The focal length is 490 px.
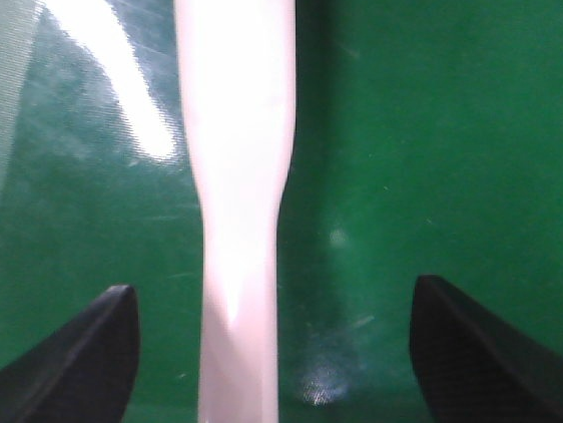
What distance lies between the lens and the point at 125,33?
208 mm

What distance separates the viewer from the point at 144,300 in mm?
224

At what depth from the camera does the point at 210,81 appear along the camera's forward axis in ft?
0.517

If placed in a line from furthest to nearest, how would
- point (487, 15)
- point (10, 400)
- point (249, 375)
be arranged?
point (487, 15) > point (249, 375) > point (10, 400)

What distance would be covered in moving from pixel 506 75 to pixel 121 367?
192 millimetres

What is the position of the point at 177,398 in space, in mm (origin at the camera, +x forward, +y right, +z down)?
(230, -47, 85)

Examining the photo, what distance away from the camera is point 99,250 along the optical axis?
221 millimetres

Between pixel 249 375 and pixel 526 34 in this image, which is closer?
pixel 249 375

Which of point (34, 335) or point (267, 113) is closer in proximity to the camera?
point (267, 113)

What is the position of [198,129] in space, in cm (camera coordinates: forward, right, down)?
(16.1, -2.7, -2.7)

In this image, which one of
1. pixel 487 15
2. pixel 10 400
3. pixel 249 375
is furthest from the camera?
pixel 487 15

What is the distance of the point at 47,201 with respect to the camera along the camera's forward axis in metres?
0.218

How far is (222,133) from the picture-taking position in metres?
0.158

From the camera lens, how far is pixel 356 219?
22.0cm

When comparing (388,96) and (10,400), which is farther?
(388,96)

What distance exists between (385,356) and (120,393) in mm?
148

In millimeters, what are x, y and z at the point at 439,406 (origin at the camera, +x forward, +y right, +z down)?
(107, 33, 41)

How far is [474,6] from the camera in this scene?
0.210 metres

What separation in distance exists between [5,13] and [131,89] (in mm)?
63

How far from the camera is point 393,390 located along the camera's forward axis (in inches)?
9.08

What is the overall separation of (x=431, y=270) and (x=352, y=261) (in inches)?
1.39

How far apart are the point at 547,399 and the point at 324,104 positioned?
0.162m

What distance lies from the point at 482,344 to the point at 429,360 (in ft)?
0.082
